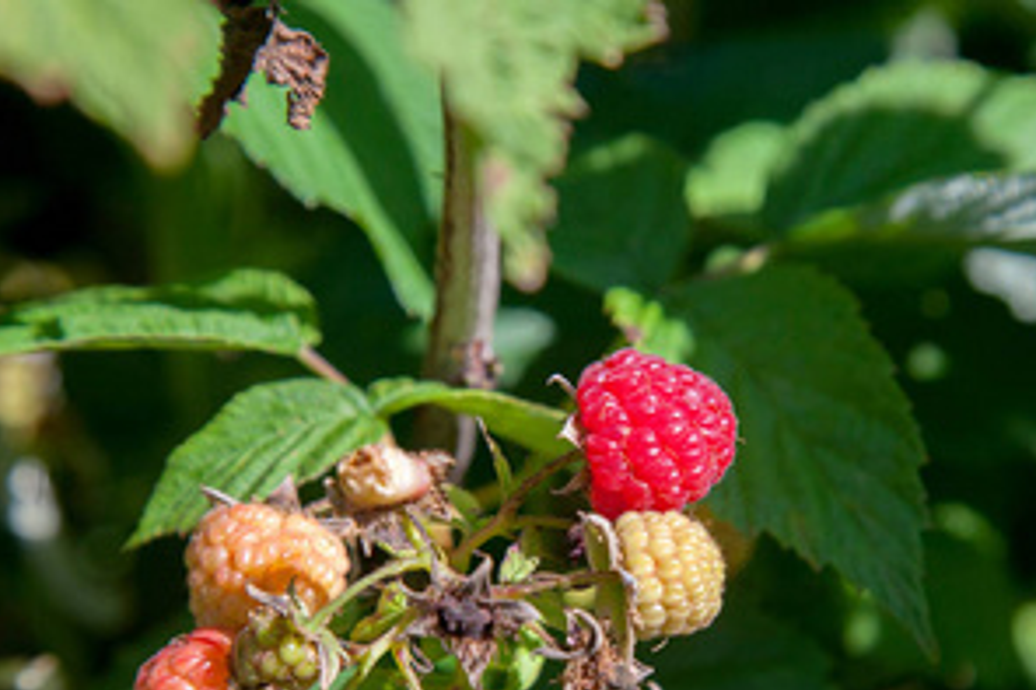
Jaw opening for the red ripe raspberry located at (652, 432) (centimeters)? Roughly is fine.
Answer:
Around 2 cm.
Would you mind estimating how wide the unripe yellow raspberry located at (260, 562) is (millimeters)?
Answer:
Around 17 mm.
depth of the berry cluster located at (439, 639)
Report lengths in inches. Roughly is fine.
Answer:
Around 9 in.
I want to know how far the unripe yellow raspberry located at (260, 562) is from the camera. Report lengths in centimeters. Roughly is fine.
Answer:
Around 23 cm.
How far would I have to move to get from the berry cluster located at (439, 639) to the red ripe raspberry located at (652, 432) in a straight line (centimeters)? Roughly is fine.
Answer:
Around 3 cm.
